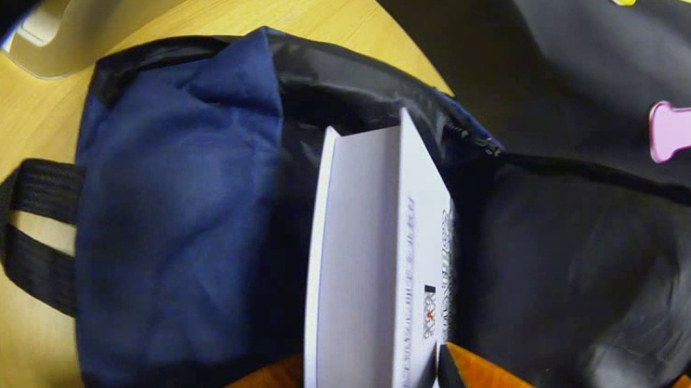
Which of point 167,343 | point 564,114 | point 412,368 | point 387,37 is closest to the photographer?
point 412,368

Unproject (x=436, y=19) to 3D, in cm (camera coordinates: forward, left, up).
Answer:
(34.7, -11.6, 29.6)

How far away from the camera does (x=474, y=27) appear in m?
0.334

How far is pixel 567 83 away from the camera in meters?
0.339

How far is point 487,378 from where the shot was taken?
8.0 centimetres

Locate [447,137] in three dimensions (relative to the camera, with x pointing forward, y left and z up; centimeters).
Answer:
(18.1, -6.4, 4.3)

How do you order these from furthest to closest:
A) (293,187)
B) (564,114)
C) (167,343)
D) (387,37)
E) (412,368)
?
(564,114) > (387,37) > (293,187) > (167,343) > (412,368)

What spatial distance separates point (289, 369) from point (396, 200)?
0.088 meters

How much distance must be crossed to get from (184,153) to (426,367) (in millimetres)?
150

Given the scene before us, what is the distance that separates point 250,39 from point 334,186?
0.108m

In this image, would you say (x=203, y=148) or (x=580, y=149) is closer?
(x=203, y=148)

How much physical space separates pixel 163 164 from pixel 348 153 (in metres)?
0.085

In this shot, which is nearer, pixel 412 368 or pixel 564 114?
pixel 412 368

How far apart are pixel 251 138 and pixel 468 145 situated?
13.1 centimetres

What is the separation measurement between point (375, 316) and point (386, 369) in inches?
0.76

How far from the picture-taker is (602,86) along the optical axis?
301 mm

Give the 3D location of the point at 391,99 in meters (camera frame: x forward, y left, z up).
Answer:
(0.166, -0.025, 0.064)

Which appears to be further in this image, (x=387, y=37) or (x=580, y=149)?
(x=580, y=149)

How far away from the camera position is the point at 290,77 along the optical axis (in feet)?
0.472

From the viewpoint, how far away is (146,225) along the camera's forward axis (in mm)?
108

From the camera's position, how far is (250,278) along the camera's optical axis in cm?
14.5

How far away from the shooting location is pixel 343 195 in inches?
3.87

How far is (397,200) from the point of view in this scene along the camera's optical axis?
8.9 centimetres
